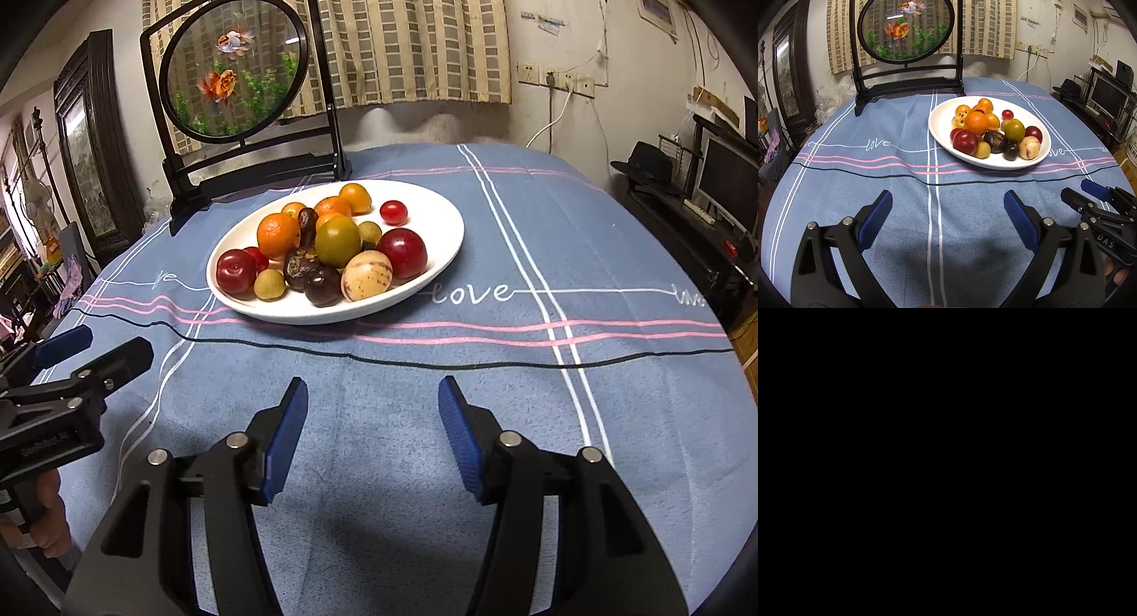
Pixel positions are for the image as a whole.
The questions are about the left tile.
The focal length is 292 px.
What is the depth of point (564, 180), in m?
0.353
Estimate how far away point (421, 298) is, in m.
0.225
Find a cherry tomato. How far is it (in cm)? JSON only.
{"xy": [394, 211], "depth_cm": 29.5}
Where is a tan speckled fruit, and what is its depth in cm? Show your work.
Position in the image: (367, 281)
Opposite edges: (341, 281), (392, 268)
Span in the image = √((392 − 341)² + (281 − 268)²) = 53 px
Physical span ≈ 3.6 cm
Depth = focal length × physical span ÷ span in the image = 292 × 3.6 ÷ 53 = 19.8 cm
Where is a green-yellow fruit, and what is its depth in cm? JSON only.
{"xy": [338, 241], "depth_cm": 21.3}
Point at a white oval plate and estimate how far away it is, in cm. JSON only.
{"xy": [441, 226], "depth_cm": 27.3}
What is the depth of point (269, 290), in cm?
23.2
